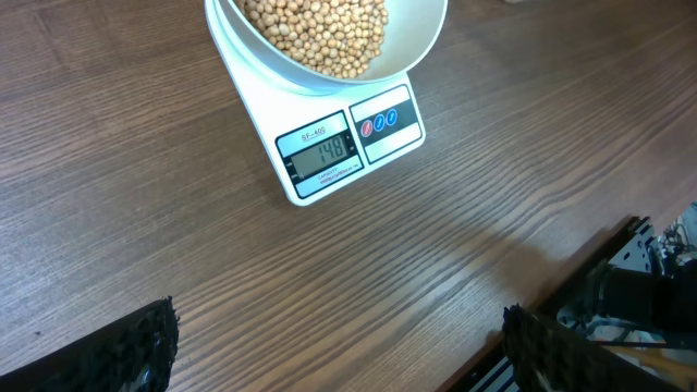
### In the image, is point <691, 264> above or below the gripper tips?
Point <691, 264> appears above the gripper tips in the image.

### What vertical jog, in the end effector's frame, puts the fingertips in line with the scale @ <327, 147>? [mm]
Shift 23 mm down.

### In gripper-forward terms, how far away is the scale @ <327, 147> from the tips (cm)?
21.8 cm along the approach axis.

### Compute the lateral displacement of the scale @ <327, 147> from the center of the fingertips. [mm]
Approximately 19 mm left.

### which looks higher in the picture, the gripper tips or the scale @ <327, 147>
The scale @ <327, 147> is higher in the picture.

